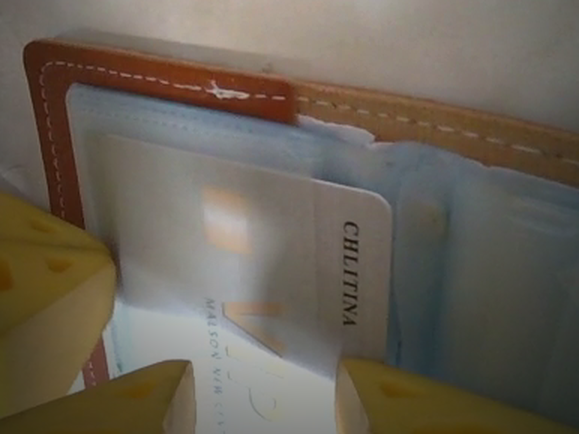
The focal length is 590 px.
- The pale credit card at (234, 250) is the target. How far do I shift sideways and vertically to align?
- 0.005 meters to the left, 0.018 meters up.
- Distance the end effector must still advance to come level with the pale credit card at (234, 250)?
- 0.013 meters.
